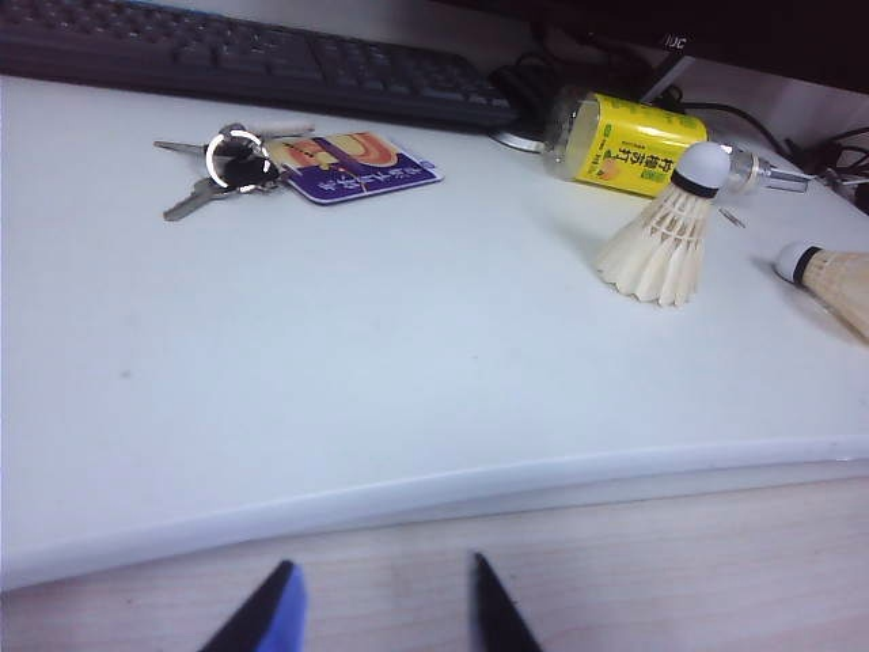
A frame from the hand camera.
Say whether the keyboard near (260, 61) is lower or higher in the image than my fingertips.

In the image, the keyboard near (260, 61) appears higher than the fingertips.

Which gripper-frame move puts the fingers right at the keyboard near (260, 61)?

0.122m to the left, 0.033m up and 0.395m forward, gripper frame.

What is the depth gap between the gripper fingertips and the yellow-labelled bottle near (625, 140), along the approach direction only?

That'd be 0.393m.

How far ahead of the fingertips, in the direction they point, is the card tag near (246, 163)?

The card tag near (246, 163): 0.273m.

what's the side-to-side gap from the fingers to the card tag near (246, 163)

0.103m to the left, roughly.

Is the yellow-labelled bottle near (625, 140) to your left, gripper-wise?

nope

